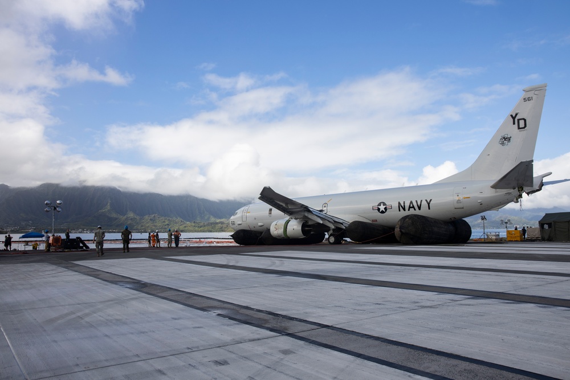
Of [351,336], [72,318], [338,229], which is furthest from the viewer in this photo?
[338,229]

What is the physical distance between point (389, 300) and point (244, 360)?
281 centimetres

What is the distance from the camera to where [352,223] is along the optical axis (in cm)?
2259

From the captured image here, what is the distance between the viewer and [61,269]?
10430 millimetres

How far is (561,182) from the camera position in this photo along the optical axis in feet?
65.4

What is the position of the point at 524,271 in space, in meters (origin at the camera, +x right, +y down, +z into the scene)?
(4.89, 1.66, 8.11)

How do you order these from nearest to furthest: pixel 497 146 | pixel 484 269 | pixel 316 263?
1. pixel 484 269
2. pixel 316 263
3. pixel 497 146

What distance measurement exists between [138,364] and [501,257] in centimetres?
1153

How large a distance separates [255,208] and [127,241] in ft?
38.5

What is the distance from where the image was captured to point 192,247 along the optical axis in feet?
82.8

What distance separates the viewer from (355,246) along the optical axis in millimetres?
19516

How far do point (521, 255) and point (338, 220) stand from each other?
1230 centimetres

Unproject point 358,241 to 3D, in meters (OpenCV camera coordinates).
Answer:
(4.28, 3.03, 23.23)

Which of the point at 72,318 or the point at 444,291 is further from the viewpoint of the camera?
the point at 444,291

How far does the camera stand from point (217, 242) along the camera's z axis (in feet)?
145

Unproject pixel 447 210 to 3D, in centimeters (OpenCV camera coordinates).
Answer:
(847, 107, 2067)

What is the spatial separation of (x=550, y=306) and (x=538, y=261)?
22.2 feet

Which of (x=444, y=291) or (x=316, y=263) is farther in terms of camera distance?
(x=316, y=263)

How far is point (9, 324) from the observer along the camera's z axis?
4246 millimetres

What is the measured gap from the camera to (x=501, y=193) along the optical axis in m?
19.1

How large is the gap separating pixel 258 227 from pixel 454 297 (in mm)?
24336

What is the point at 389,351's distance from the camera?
3.05 metres

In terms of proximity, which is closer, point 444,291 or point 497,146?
point 444,291
